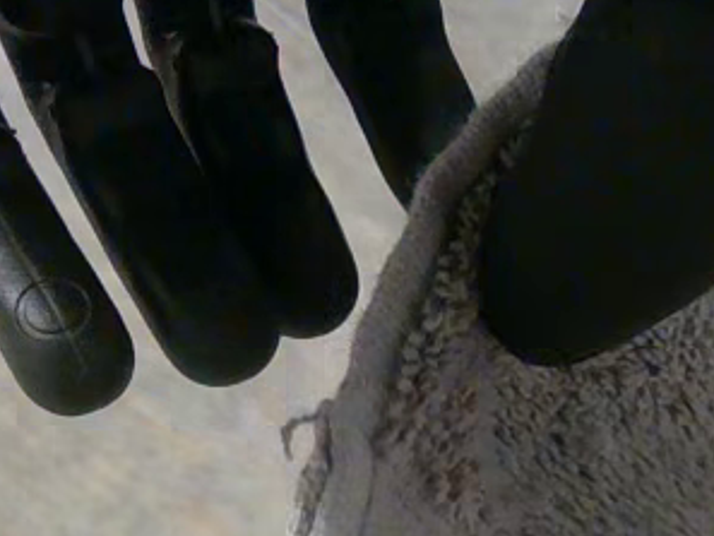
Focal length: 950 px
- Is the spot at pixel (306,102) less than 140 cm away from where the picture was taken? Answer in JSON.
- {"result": true}
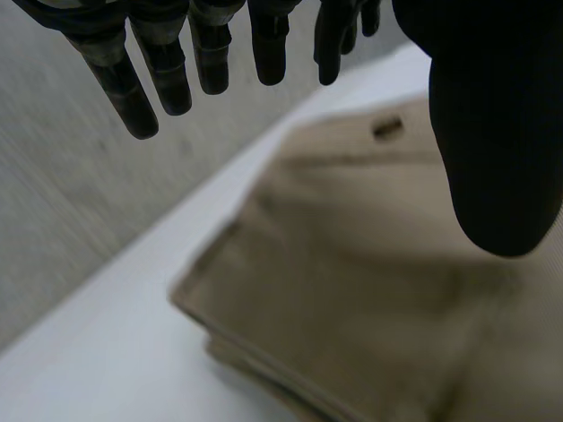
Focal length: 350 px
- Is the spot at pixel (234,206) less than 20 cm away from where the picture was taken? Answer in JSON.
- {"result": false}
